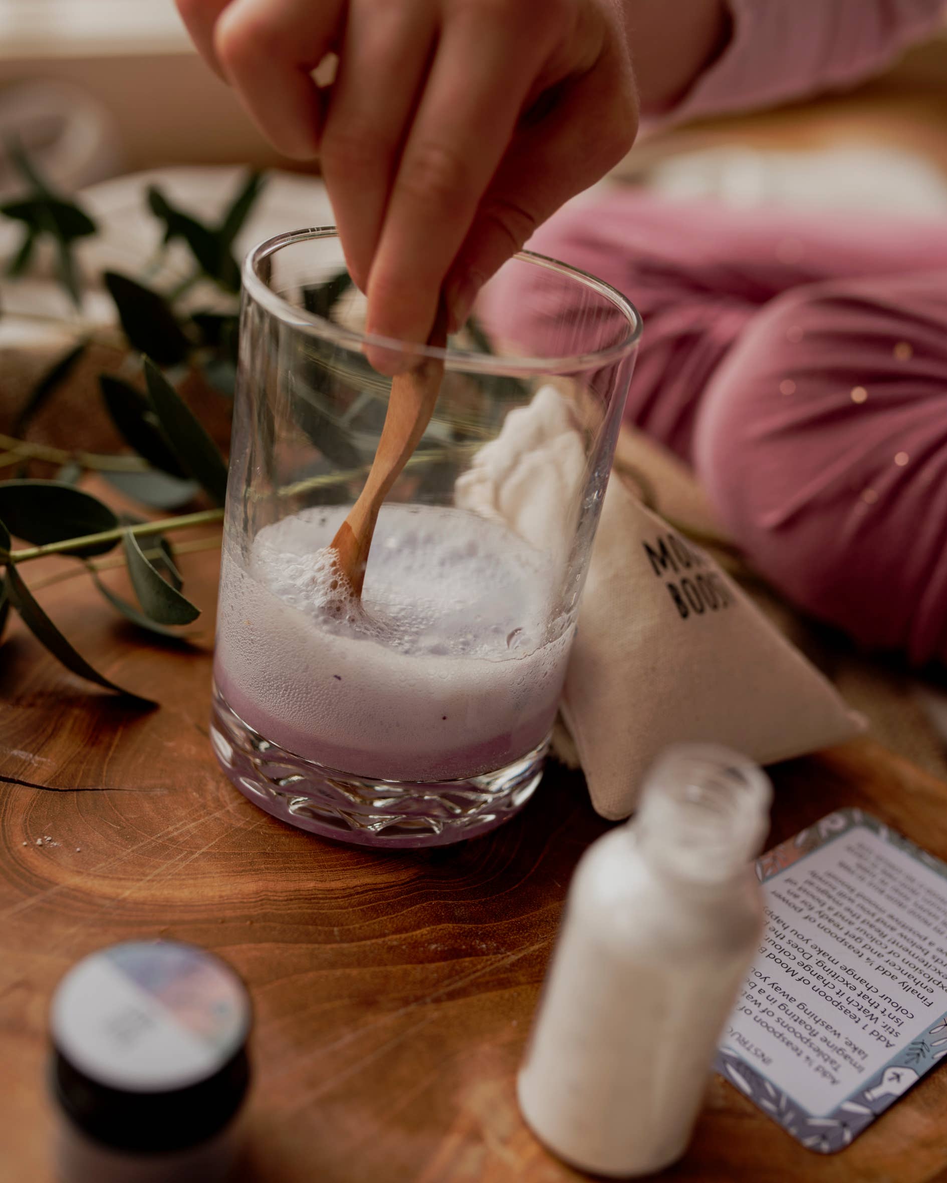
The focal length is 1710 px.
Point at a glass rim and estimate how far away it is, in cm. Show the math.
Position in the image: (428, 350)
Edges: (243, 283), (637, 343)
Span in pixels = √((637 − 243)² + (343 − 283)²) = 399 px
True span ≈ 7.5 cm
Distance = focal length × true span ÷ span in pixels = 1710 × 7.5 ÷ 399 = 32.1 cm
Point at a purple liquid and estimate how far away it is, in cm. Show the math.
Position in the image: (396, 655)
Edges: (218, 634), (562, 659)
Span in pixels = √((562 − 218)² + (659 − 634)²) = 345 px
True span ≈ 7.0 cm
Distance = focal length × true span ÷ span in pixels = 1710 × 7.0 ÷ 345 = 34.7 cm
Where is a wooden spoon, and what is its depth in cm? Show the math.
Position in the image: (391, 455)
Edges: (346, 577), (443, 303)
Span in pixels = √((443 − 346)² + (577 − 303)²) = 291 px
True span ≈ 5.8 cm
Distance = focal length × true span ÷ span in pixels = 1710 × 5.8 ÷ 291 = 34.1 cm
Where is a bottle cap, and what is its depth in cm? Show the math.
Position in the image: (149, 1045)
Edges: (145, 1151), (157, 940)
Span in pixels = √((157 − 145)² + (1151 − 940)²) = 211 px
True span ≈ 3.4 cm
Distance = focal length × true span ÷ span in pixels = 1710 × 3.4 ÷ 211 = 27.6 cm
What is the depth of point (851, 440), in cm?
53.1
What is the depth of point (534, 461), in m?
0.378
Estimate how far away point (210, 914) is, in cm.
34.1
